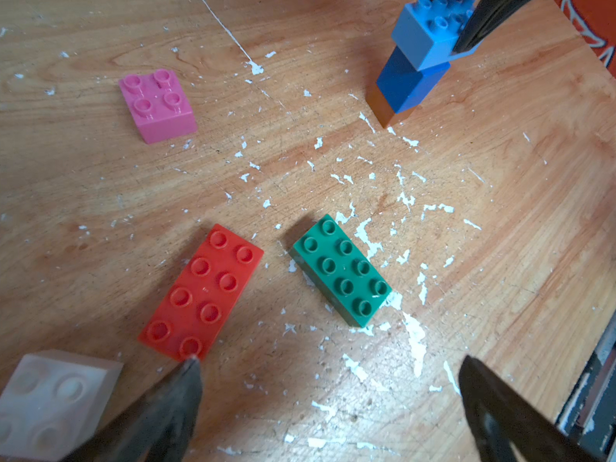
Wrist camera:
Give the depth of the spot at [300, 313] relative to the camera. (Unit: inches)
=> 6.7 in
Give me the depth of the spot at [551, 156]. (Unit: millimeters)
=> 282 mm
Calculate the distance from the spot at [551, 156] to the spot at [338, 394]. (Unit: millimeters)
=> 341 mm
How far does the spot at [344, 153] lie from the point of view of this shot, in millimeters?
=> 210 mm
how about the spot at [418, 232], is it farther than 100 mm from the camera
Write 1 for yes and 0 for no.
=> 1
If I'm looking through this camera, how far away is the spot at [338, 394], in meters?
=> 0.161 m
